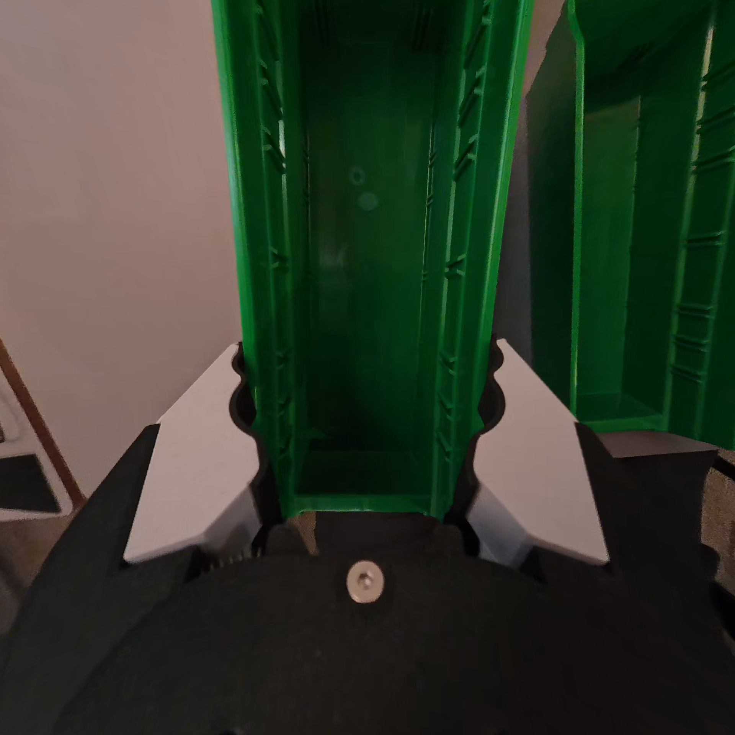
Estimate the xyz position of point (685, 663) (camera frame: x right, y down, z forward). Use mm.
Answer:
(45, 42, 44)

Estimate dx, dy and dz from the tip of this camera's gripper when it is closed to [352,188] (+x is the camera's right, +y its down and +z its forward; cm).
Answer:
(-0.9, -9.3, 3.4)

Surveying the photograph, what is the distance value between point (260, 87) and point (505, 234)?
0.23 metres

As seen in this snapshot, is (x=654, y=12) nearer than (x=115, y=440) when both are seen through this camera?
Yes

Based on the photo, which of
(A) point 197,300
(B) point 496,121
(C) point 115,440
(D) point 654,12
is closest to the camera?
(B) point 496,121

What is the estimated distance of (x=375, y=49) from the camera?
0.571 ft

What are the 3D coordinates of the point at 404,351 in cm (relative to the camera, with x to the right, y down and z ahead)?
(2.5, -1.1, 20.7)

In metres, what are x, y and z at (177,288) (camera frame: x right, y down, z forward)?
(-0.204, -0.085, 0.331)

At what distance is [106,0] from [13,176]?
192 mm

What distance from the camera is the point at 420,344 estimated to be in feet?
0.66

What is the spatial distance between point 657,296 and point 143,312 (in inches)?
19.37

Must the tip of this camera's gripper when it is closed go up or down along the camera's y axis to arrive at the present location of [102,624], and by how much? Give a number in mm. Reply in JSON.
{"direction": "down", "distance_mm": 55}

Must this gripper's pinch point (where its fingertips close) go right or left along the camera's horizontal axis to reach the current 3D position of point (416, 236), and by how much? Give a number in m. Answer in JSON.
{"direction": "right", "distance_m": 0.030}

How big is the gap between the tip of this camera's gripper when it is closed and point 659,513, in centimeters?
41.7

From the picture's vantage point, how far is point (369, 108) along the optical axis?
17.8 centimetres

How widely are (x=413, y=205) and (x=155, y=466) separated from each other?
0.606ft

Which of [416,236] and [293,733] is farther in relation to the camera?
[416,236]

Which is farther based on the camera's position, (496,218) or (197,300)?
(197,300)

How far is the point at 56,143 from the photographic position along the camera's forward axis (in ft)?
1.00

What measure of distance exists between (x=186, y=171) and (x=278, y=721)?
38.3cm

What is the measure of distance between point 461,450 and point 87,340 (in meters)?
0.44

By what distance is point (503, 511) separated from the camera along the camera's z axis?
63 millimetres

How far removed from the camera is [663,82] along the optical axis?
217 mm

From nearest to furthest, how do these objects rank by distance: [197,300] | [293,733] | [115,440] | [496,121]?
[293,733]
[496,121]
[197,300]
[115,440]

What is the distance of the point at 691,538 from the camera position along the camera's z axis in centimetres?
36.4

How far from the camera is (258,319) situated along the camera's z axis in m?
0.12

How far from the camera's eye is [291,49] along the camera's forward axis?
0.499 feet
